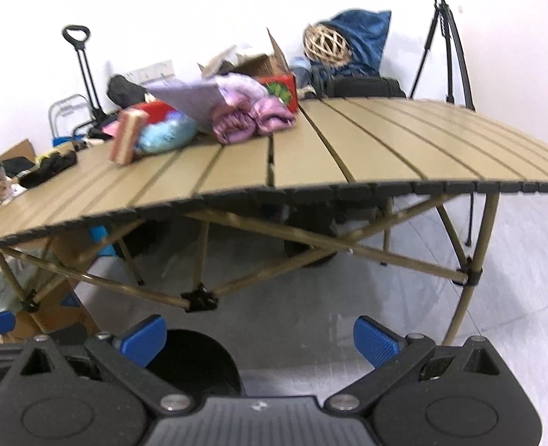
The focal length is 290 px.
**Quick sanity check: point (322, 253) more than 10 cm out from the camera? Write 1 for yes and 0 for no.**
1

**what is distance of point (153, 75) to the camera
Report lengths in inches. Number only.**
44.8

